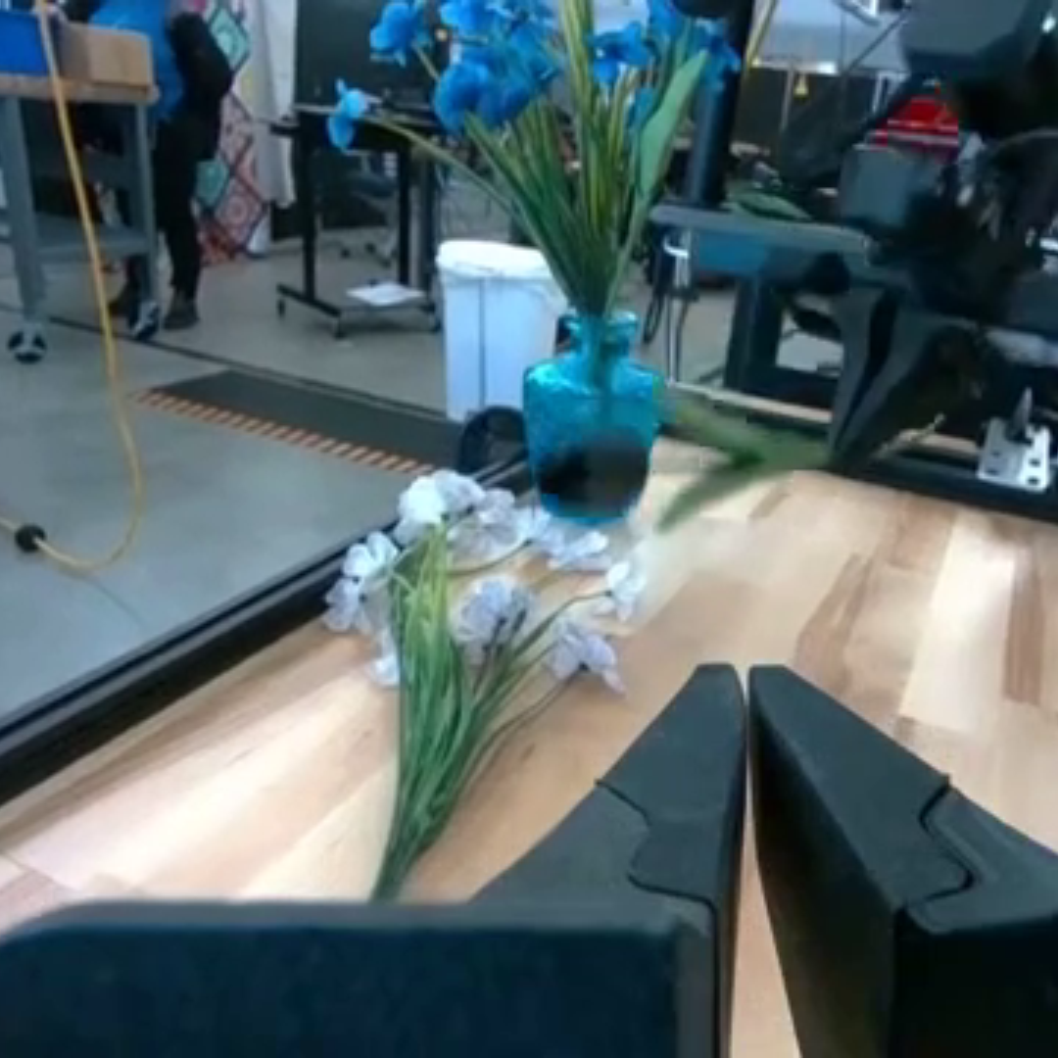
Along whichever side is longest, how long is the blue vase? 5.0 in
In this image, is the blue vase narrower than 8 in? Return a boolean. True
